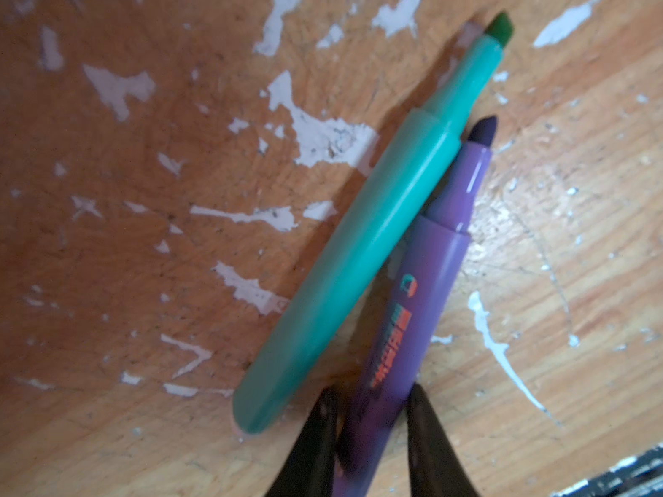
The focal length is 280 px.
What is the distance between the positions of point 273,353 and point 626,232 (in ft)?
0.353

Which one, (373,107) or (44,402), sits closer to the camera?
(373,107)

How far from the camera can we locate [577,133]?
68 mm

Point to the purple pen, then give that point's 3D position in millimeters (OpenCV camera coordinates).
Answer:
(420, 302), at (23, 13, 72)

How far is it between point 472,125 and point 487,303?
0.050 meters

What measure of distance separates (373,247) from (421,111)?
0.104ft

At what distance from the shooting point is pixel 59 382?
0.352 ft

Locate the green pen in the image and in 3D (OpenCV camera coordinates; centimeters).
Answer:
(363, 241), at (0.8, -0.2, 7.0)

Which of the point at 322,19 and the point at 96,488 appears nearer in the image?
the point at 322,19

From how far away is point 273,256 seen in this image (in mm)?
87

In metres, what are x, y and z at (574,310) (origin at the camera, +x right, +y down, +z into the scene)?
(0.077, 0.018, 0.081)

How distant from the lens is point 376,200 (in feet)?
0.222

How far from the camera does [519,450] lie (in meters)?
0.098

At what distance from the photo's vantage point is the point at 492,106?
0.069 metres

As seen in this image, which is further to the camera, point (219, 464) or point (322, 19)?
point (219, 464)

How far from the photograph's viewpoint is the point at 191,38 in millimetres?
73

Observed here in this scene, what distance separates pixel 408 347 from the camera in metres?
0.075

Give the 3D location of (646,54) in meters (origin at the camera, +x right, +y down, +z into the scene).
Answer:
(0.080, -0.046, 0.061)

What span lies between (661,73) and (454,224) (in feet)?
0.216

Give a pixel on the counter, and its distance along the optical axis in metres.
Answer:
[612,216], 0.072 metres
